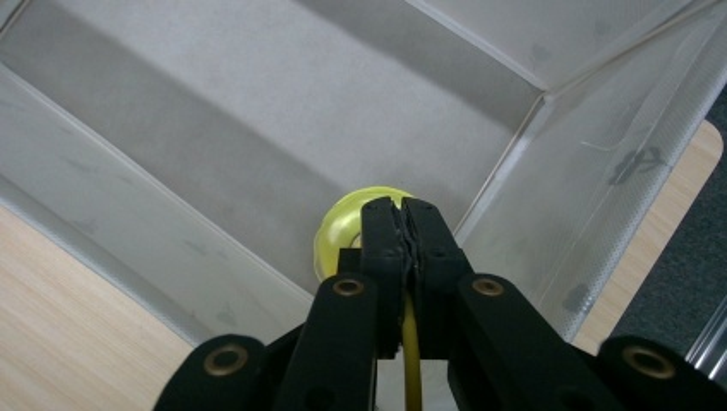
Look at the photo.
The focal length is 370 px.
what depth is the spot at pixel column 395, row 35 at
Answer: 334 millimetres.
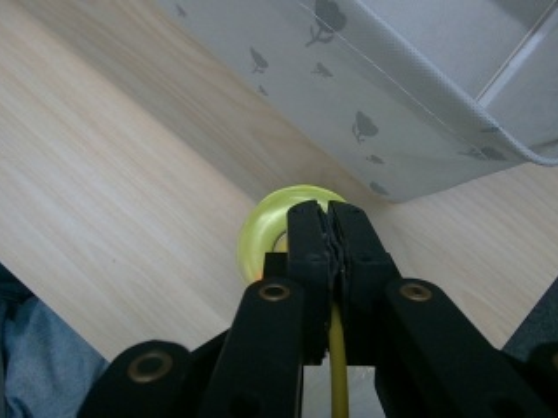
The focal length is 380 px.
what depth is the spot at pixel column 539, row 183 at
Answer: 344 millimetres.
